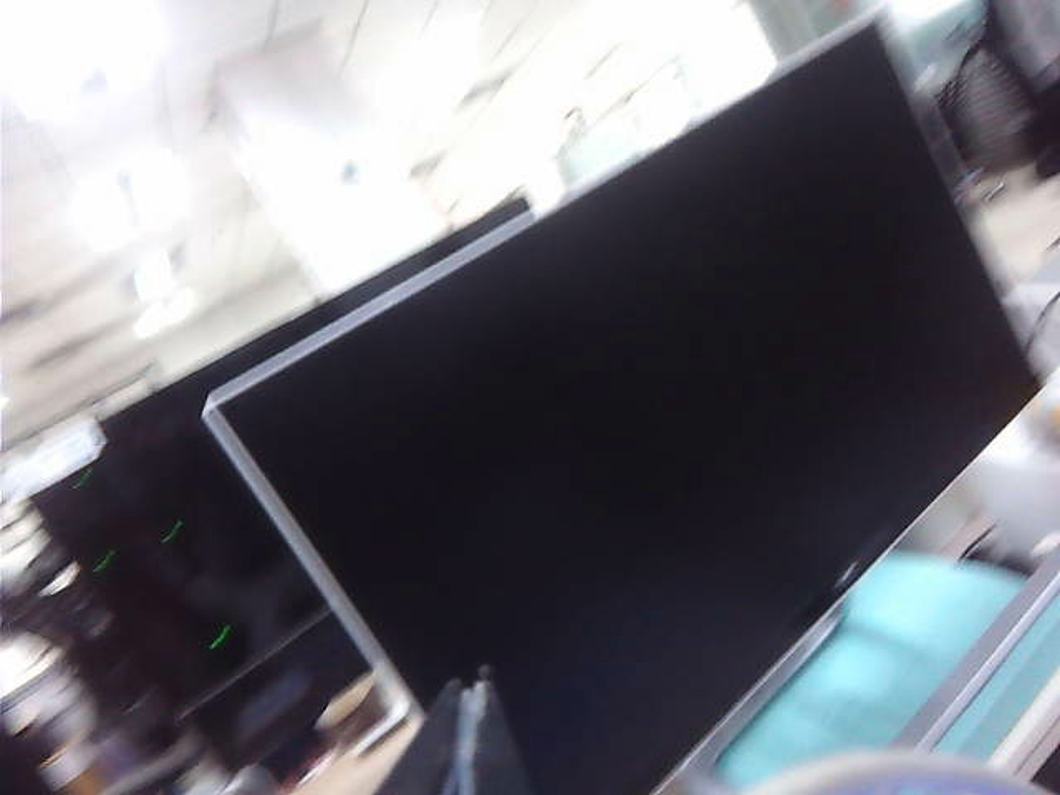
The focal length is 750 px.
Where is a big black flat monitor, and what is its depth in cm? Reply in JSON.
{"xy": [663, 431], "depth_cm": 45.0}
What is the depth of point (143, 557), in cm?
61.4
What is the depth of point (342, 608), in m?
0.372
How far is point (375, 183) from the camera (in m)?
4.362
